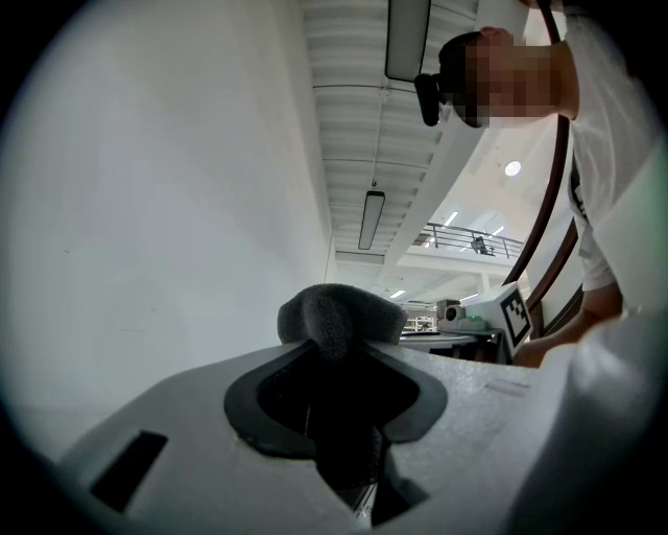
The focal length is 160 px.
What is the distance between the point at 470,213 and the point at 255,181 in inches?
192.63

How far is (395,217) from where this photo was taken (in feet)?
7.18

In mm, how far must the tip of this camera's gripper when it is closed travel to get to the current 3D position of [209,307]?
450

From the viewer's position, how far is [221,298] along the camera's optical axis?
41.9 cm

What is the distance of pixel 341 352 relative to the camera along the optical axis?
0.10 metres

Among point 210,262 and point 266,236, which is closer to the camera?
point 210,262

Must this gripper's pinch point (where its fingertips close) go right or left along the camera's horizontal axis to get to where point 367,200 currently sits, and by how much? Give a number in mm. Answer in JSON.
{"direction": "right", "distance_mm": 318}

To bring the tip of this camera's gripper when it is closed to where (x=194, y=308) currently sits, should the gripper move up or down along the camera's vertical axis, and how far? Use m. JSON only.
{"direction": "down", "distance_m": 0.059}

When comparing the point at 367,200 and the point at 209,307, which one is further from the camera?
the point at 367,200

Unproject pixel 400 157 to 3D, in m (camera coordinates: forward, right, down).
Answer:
(1.306, 0.643, -1.057)

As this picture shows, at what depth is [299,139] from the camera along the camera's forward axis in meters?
0.79

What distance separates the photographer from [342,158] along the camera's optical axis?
1.42m

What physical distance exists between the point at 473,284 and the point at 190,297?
18.881ft

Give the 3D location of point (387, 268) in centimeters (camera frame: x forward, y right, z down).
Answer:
(342.7, 118.9, 7.0)

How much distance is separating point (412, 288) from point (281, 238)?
5.17 m

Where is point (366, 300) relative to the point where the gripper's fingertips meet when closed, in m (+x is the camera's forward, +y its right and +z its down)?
(0.005, 0.016, -0.027)

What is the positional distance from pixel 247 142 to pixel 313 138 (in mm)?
882

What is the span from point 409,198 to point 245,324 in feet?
6.87

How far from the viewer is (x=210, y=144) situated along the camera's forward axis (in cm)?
27.6

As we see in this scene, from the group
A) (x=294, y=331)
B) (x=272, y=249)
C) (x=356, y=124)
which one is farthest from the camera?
(x=356, y=124)

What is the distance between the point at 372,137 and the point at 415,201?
0.98 meters

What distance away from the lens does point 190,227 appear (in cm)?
29.0

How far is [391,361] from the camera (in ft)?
0.24

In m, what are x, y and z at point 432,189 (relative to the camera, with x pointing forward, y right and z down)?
(1.397, 1.019, -0.784)

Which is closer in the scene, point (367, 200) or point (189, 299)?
point (189, 299)

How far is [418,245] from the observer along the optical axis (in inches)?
139.70

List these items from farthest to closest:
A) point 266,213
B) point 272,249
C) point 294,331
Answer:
point 272,249
point 266,213
point 294,331
